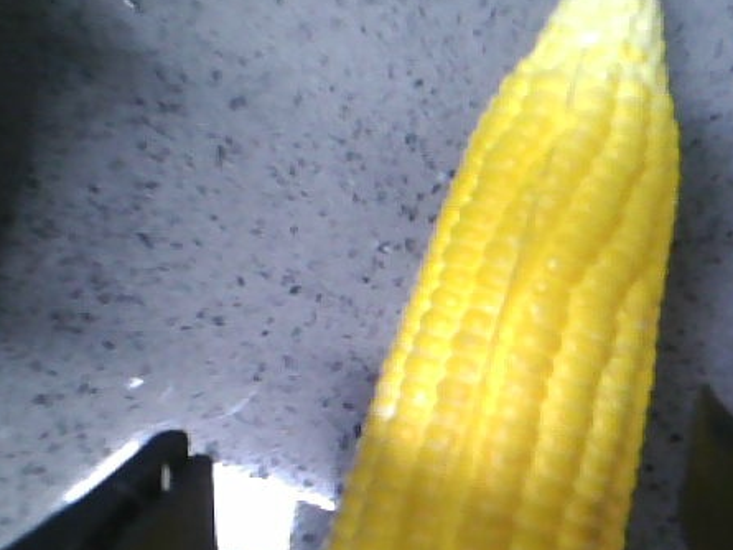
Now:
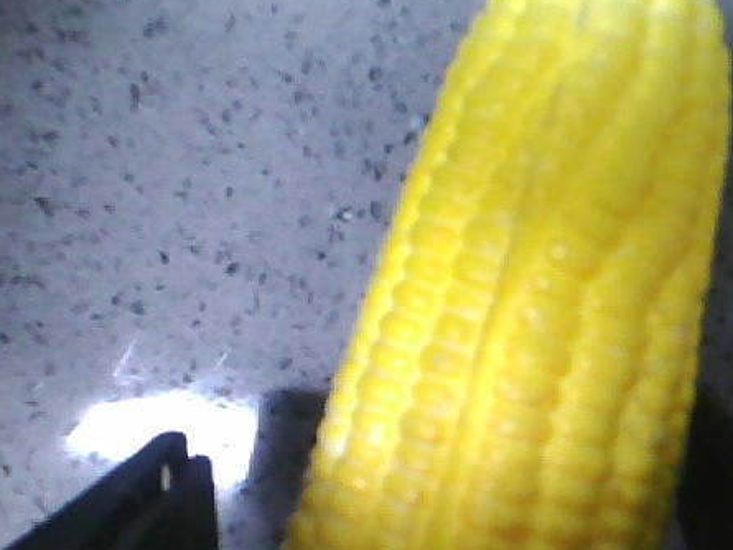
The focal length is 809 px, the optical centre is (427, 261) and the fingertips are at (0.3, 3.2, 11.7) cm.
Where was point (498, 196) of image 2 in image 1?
[508, 225]
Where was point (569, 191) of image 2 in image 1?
[560, 221]
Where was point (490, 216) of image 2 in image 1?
[503, 239]
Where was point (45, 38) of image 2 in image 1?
[149, 109]
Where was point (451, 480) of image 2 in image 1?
[475, 426]
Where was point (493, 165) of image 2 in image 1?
[505, 203]
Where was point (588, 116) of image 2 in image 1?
[574, 168]
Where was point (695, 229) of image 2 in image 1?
[653, 251]
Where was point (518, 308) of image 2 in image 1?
[523, 305]
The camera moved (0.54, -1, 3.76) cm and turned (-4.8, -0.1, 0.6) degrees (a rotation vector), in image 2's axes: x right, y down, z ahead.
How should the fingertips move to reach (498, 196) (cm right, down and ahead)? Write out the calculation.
Match in image 1: (508, 225)
Lens distortion: small
Corrected for the turn = (508, 225) rotated by (4.8, 0.1, -0.6) degrees = (509, 156)
Shift in y = 156 - 196 = -40 px
Pixels from centre = 156 - 261 = -105 px
Depth = (focal length * move down - pixels from centre * move ahead) / shift = (809 * (-1) - (-105) * 3.76) / (-40) = (-809 - (-394.8)) / (-40) = -414.2 / (-40) = 10.4 cm
Right of the camera = (x - centre x) * depth / focal length = (498 - 427) * 10.4 / 809 = 0.9 cm
Down from the camera = (y - centre y) * depth / focal length = (196 - 261) * 10.4 / 809 = -0.8 cm
From the fingertips = (right, down, depth) - fingertips = (0.9, -0.8, 10.4) - (0.3, 3.2, 11.7) = (0.6, -4.0, -1.3) cm
Between the fingers? no
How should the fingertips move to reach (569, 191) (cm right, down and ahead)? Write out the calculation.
Match in image 1: (560, 221)
Lens distortion: small
Corrected for the turn = (560, 221) rotated by (4.8, 0.1, -0.6) degrees = (562, 151)
Shift in y = 151 - 191 = -40 px
Pixels from centre = 151 - 261 = -110 px
Depth = (focal length * move down - pixels from centre * move ahead) / shift = (809 * (-1) - (-110) * 3.76) / (-40) = (-809 - (-413.6)) / (-40) = -395.4 / (-40) = 9.9 cm
Right of the camera = (x - centre x) * depth / focal length = (569 - 427) * 9.9 / 809 = 1.7 cm
Down from the camera = (y - centre y) * depth / focal length = (191 - 261) * 9.9 / 809 = -0.9 cm
From the fingertips = (right, down, depth) - fingertips = (1.7, -0.9, 9.9) - (0.3, 3.2, 11.7) = (1.4, -4.1, -1.8) cm
Between the fingers? no
